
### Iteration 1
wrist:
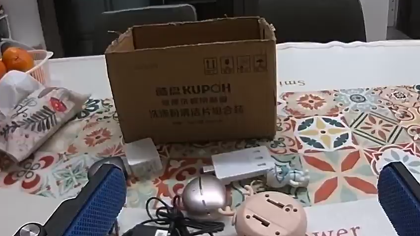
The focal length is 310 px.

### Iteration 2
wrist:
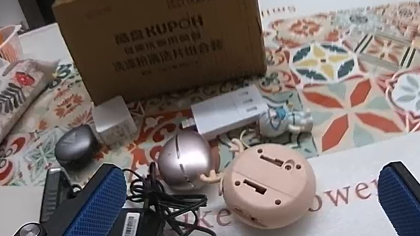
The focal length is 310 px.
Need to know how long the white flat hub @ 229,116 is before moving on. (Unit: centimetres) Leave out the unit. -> 7.5
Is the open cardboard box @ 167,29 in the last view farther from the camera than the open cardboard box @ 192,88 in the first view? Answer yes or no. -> No
